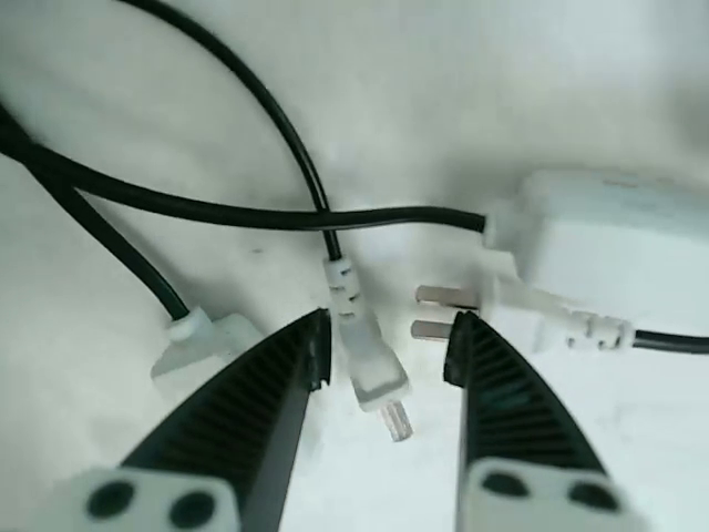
- For this image, determine the depth of the spot at pixel [641, 347]. Roughly is fine.
- 14 centimeters
- Determine whether the white outlet block @ [622, 248] is positioned farther from the camera than the two-prong plug @ [443, 297]. (yes/no)
- No
- The spot at pixel [572, 396] and the spot at pixel [655, 183]: which is further from the camera?
- The spot at pixel [572, 396]
- Between the small white plug @ [372, 376] and the white outlet block @ [622, 248], what's the distance? Roughly is fine.
- 7 centimeters
- Distance between the spot at pixel [458, 399] and the two-prong plug @ [443, 297] please
Roughly is fine.
- 4 centimeters
- How much distance separates the camera from the small white plug @ [372, 376]? Roughly is fine.
- 13 centimeters
- Say which is more distant from the camera: the spot at pixel [603, 112] or the spot at pixel [458, 399].
- The spot at pixel [458, 399]
- Find the distance between the spot at pixel [484, 459] and the camera. Roughly is fine.
- 8 centimeters
